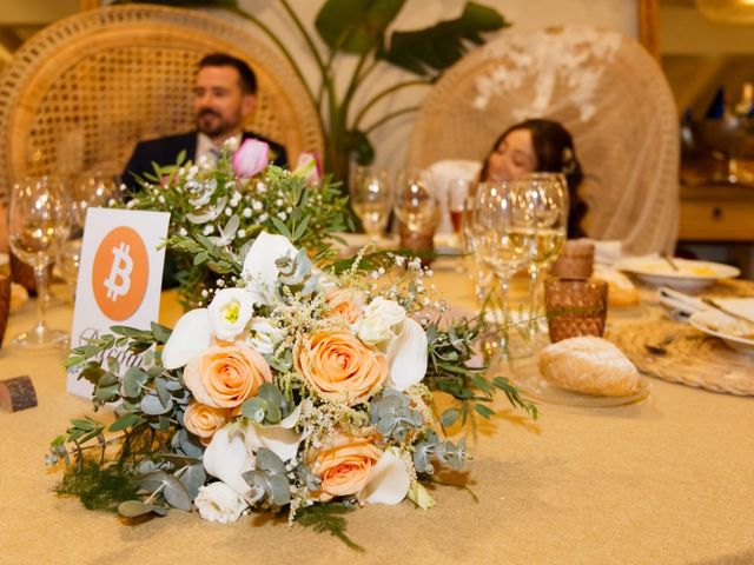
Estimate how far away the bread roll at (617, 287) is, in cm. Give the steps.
Endpoints: (605, 266), (628, 307)
True size ~ 8.2 cm
Size in pixels = sqrt((628 - 605)**2 + (307 - 266)**2) = 47 px
Focal length ~ 880 px
Distance from the camera = focal length * true size / size in pixels = 880 * 8.2 / 47 = 153.5 cm
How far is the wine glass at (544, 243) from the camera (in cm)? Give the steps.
Endpoints: (533, 173), (540, 331)
True size ~ 23.6 cm
Size in pixels = sqrt((540 - 533)**2 + (331 - 173)**2) = 158 px
Distance from the camera = focal length * true size / size in pixels = 880 * 23.6 / 158 = 131.4 cm
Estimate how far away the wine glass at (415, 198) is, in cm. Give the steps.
Endpoints: (415, 172), (415, 233)
True size ~ 12.9 cm
Size in pixels = 233 - 172 = 61 px
Distance from the camera = focal length * true size / size in pixels = 880 * 12.9 / 61 = 186.1 cm
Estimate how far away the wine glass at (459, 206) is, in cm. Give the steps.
Endpoints: (465, 178), (452, 232)
True size ~ 13.5 cm
Size in pixels = sqrt((465 - 452)**2 + (232 - 178)**2) = 56 px
Distance from the camera = focal length * true size / size in pixels = 880 * 13.5 / 56 = 212.1 cm
